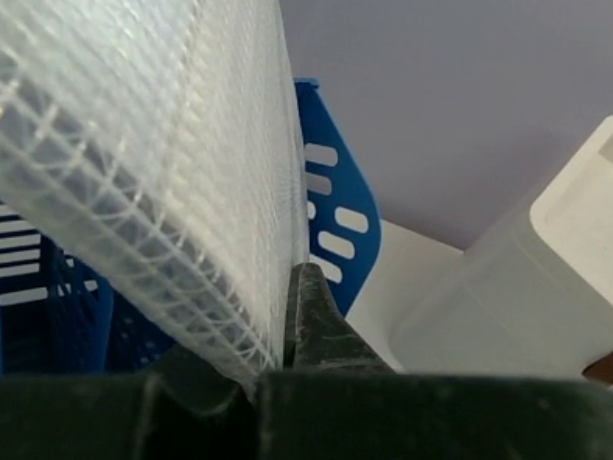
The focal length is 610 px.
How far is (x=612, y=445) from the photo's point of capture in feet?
0.103

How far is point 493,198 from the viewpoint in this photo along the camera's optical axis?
29.09 inches

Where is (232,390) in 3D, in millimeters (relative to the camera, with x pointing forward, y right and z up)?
(74, -9, -19)

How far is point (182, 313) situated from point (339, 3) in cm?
54.7

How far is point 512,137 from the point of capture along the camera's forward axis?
0.664 m

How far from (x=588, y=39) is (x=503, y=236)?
0.213m

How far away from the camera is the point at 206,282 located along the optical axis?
76 mm

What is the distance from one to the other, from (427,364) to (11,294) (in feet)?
1.329

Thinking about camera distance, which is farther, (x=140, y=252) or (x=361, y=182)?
(x=361, y=182)

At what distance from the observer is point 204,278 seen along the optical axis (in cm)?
7.6

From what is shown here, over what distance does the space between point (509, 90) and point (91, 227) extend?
2.029 ft

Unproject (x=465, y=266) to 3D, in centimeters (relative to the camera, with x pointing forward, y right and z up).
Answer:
(57.9, 15.1, -3.4)

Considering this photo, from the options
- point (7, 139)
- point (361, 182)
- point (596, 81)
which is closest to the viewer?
point (7, 139)

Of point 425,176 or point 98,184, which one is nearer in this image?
point 98,184

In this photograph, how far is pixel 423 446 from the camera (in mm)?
32

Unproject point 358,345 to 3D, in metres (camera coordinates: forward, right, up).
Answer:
(0.093, 0.008, -0.017)

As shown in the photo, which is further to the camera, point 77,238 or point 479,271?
point 479,271

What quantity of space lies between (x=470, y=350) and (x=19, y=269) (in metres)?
0.407

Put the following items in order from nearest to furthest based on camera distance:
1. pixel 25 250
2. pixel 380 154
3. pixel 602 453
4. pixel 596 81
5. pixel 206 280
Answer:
pixel 602 453, pixel 206 280, pixel 25 250, pixel 596 81, pixel 380 154

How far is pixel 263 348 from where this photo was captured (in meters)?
0.089

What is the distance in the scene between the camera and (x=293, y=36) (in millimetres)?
608

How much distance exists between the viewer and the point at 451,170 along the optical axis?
716 mm

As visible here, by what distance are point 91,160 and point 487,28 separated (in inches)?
22.66
